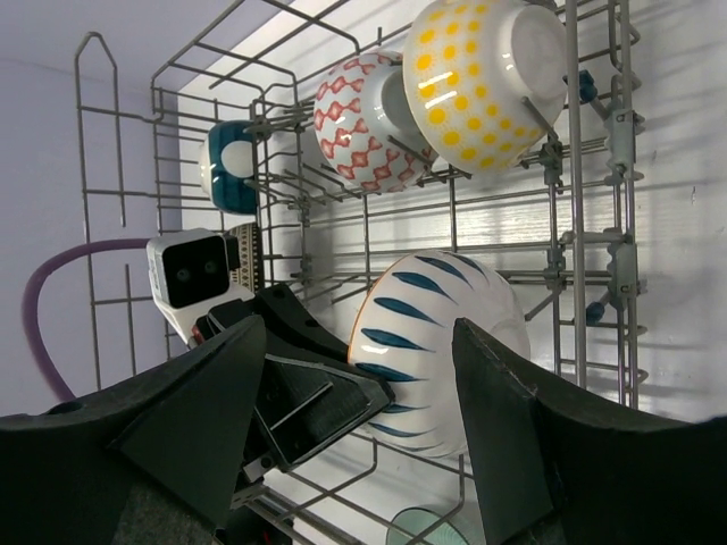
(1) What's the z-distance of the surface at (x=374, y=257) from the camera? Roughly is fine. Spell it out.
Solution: Nineteen inches.
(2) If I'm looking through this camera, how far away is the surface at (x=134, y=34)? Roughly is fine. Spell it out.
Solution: Twenty-six inches.
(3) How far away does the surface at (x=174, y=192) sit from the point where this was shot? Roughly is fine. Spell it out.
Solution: Thirty-five inches.
